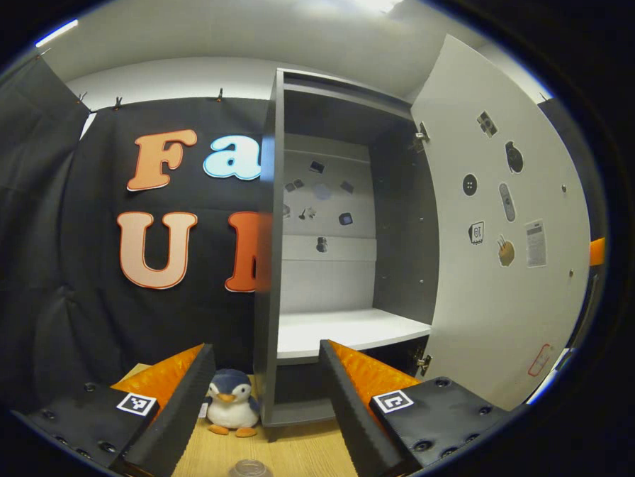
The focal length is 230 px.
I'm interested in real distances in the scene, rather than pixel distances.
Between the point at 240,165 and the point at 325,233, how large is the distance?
0.421 metres

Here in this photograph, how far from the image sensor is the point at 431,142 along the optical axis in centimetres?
45.5

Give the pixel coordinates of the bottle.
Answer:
(251, 475)

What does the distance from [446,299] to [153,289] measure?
84.6cm

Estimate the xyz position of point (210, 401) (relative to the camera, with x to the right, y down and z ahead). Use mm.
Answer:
(-209, 423, 344)

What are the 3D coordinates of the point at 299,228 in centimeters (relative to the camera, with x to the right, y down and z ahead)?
(-5.1, -3.3, 64.5)

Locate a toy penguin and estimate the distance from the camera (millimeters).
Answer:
[232, 403], 339 millimeters

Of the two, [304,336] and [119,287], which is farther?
[119,287]

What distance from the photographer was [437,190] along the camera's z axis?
1.514ft

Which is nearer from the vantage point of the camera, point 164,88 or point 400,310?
point 400,310

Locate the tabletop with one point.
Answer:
[307, 452]

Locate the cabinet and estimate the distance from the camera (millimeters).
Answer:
[336,268], 652 millimeters

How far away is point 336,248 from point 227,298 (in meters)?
0.389

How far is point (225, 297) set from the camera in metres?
0.662

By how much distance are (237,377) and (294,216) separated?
0.493 meters

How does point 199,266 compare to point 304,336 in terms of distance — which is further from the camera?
point 199,266

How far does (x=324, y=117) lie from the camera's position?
549 millimetres

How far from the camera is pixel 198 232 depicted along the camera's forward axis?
660 mm

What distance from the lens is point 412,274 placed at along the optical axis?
1.789 ft

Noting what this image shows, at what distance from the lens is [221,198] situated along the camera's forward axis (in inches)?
27.44

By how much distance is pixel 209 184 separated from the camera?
69.2cm
